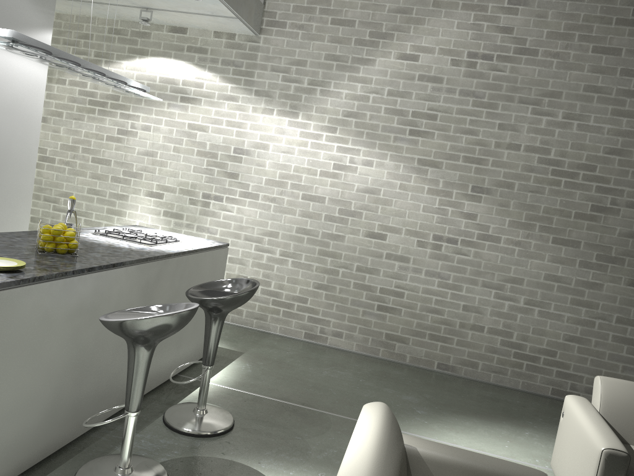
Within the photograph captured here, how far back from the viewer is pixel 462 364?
17.5ft

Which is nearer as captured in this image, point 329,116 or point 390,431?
point 390,431

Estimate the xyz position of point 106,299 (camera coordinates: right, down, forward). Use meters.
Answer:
(-1.16, 0.34, 3.02)

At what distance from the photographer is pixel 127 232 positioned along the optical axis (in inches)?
163

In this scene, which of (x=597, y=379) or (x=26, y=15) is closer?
(x=597, y=379)

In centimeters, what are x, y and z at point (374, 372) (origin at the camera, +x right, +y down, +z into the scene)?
(52, 123, 503)

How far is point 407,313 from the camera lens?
17.8ft

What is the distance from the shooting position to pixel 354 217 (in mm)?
5483

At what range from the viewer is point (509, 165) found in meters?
5.15

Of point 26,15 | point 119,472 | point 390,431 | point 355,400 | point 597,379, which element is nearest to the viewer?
point 390,431

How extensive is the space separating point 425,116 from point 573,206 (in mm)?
1594

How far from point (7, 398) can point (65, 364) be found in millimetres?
380

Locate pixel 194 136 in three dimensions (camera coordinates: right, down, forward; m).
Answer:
(-1.30, -1.08, 5.80)

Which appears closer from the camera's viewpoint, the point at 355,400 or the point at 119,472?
the point at 119,472

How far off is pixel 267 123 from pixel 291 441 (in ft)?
10.8

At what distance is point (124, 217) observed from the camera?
19.8 ft

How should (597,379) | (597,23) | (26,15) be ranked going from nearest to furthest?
(597,379) → (26,15) → (597,23)

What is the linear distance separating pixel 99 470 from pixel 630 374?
4575 mm

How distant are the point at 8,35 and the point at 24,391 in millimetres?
1823

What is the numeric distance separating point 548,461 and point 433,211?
2414 mm

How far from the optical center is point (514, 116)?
512 centimetres

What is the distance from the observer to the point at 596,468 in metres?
2.81

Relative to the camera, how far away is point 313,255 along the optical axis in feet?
18.4
